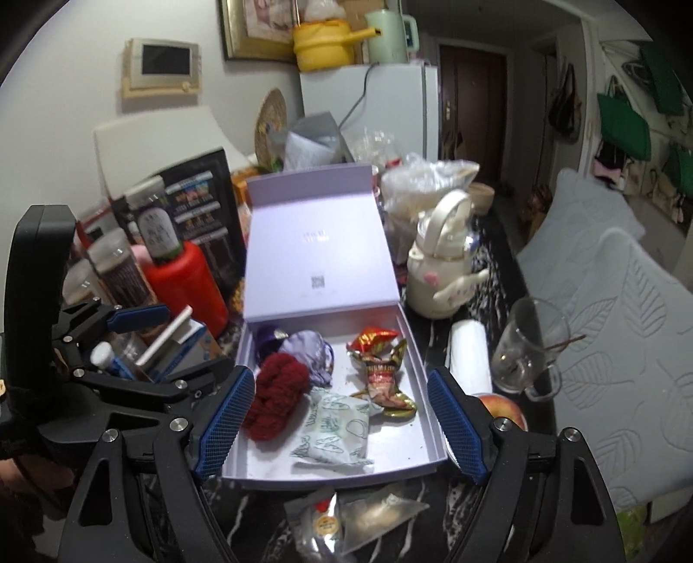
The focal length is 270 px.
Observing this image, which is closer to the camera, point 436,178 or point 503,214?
point 436,178

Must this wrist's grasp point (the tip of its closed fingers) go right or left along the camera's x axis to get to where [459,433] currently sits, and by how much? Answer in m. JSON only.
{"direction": "right", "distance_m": 0.043}

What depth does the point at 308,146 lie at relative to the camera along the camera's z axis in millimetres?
504

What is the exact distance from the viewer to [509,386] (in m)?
0.280

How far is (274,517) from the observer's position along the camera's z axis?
0.687 feet

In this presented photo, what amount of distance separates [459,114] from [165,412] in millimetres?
3947

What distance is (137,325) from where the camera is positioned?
16.5 cm

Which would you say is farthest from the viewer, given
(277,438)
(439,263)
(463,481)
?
(439,263)

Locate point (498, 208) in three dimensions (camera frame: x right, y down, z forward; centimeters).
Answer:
(168.8, -93.5, 239.8)

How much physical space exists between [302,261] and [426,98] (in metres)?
0.787

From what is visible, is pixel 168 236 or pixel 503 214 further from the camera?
pixel 503 214

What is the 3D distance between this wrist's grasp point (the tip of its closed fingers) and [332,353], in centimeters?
23.0

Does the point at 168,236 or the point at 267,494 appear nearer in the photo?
the point at 267,494

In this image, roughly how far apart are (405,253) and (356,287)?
18.1 centimetres

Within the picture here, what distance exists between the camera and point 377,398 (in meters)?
0.272

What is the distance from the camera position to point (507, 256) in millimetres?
525

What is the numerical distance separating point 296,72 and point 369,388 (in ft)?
3.958

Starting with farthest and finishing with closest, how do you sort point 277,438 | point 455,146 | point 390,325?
point 455,146 → point 390,325 → point 277,438

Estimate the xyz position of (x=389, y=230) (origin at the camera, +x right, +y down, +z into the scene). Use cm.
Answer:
(9.5, -12.9, 51.2)

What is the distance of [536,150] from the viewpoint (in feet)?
6.515

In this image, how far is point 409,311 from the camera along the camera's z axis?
1.392ft

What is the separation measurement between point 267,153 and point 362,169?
319mm

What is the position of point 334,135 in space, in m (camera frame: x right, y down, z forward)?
(-0.015, -0.351, 0.509)

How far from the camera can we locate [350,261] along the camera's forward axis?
0.392 metres

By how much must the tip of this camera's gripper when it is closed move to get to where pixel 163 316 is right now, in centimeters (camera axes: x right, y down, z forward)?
(-15.0, -1.9, 5.9)

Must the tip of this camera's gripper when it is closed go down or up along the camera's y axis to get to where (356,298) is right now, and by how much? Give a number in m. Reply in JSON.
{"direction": "up", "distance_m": 0.033}

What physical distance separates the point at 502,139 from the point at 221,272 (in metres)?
3.839
